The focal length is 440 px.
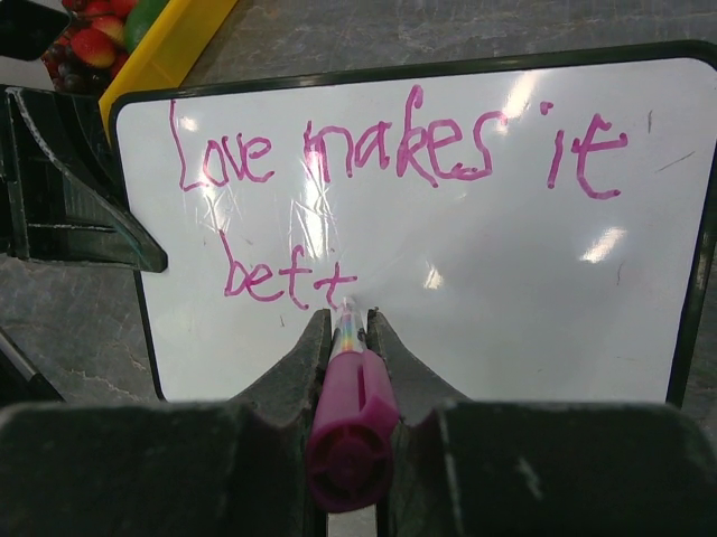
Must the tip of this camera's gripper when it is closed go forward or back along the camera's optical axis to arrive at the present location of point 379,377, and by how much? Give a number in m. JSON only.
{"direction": "back", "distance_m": 0.061}

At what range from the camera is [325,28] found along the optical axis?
1.444ft

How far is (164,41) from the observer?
44.4 centimetres

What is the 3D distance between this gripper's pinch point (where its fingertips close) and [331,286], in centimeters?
7.9

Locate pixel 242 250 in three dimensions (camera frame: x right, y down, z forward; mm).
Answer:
(-63, -11, 243)

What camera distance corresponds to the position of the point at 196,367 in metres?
0.284

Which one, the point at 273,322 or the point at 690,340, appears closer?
the point at 690,340

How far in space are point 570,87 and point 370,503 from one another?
0.163 metres

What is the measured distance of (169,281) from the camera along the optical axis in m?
0.271

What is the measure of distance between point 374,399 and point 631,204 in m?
0.145

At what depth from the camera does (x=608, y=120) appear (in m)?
0.163

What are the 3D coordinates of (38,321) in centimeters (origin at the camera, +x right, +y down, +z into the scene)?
(-31.5, 5.2, 43.0)

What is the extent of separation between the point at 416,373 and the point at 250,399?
3.5cm

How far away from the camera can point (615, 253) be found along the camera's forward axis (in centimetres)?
17.3

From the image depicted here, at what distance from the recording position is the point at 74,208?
26.4cm

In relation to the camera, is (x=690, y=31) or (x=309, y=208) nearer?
(x=309, y=208)

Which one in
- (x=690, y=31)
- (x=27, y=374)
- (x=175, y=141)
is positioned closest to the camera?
(x=175, y=141)

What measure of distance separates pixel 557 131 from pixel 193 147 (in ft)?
0.593

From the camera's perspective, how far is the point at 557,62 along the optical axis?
0.165 m

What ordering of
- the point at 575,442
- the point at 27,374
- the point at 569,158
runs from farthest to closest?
the point at 27,374 > the point at 569,158 > the point at 575,442

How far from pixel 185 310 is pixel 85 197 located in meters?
0.090

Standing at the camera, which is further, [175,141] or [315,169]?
[175,141]

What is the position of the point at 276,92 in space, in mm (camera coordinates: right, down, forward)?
(-39, -85, 210)

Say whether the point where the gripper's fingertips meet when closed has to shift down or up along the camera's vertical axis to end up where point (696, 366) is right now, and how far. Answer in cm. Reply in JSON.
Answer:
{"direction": "down", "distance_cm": 3.4}

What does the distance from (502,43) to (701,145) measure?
247mm

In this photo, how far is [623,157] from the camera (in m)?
0.164

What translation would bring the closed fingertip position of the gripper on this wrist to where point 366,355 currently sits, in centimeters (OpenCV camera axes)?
(0.5, 0.2, -4.7)
